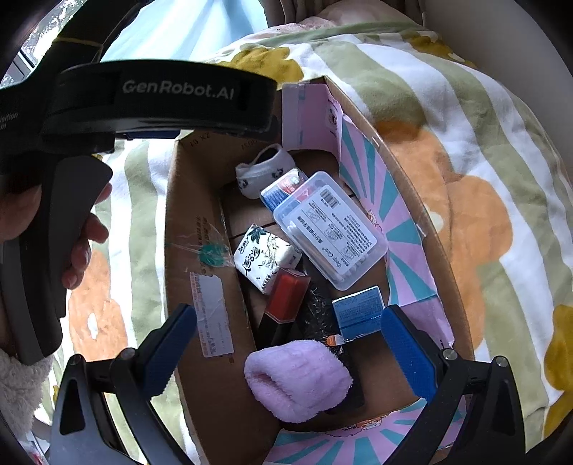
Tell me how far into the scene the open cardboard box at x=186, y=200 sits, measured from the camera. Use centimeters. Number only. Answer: 18.3
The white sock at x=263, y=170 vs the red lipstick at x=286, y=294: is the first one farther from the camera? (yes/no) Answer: yes
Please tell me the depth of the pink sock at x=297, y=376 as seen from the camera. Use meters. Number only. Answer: 0.116
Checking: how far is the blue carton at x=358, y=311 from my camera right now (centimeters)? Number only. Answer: 15.4
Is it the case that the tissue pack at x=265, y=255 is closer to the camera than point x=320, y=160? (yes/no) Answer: yes
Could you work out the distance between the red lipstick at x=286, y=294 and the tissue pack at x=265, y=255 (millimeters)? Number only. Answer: 39
